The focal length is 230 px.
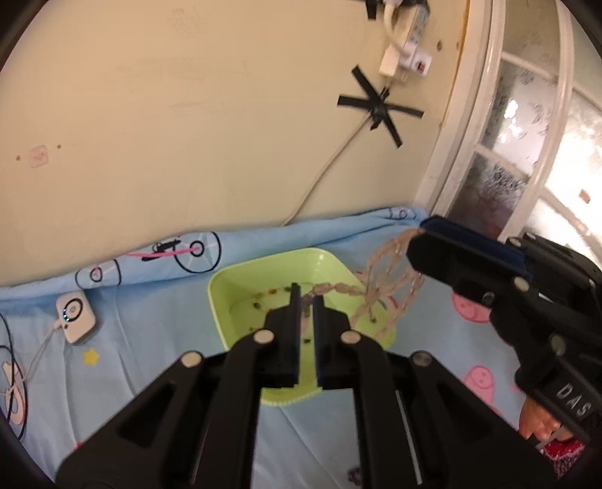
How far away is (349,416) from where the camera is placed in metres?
0.191

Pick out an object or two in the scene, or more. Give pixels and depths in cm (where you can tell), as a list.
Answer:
- light green tray (241, 286): 28.5 cm
- pale pink beaded necklace (380, 286)
- light blue cartoon-print bedsheet (158, 339): 21.7 cm
- cream wall (188, 113): 21.2 cm
- window (527, 151)

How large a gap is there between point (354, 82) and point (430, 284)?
1.200ft

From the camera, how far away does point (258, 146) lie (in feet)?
0.941

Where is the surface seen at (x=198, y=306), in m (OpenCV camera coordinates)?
(-0.136, 0.088, 0.267)

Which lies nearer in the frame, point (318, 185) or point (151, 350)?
point (151, 350)

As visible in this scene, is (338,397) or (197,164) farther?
(197,164)

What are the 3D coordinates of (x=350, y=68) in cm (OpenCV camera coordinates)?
(6.8, -24.8, 26.8)

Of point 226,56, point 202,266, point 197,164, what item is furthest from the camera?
point 202,266

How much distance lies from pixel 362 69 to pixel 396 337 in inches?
15.63

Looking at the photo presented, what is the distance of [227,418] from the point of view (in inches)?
1.68

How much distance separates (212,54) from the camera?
180 millimetres

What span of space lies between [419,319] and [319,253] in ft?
0.615

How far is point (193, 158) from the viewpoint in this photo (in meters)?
0.250

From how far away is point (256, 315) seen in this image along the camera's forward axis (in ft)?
0.909

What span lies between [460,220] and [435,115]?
11.51 inches

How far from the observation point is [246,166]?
0.968 feet

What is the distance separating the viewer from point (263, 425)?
17.2 centimetres
